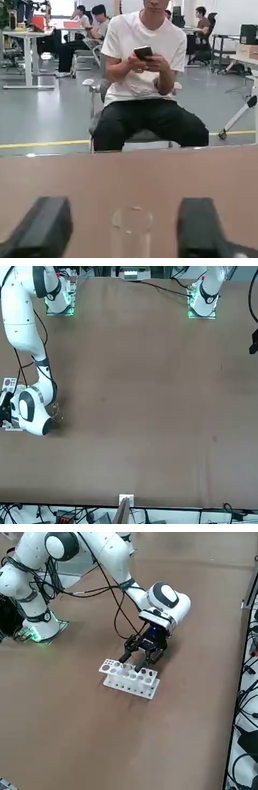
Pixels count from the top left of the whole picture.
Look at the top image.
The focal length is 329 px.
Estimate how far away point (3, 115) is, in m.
3.227
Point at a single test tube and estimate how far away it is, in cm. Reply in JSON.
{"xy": [129, 246], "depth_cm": 14.1}
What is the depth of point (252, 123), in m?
3.322
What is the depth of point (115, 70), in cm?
143.3
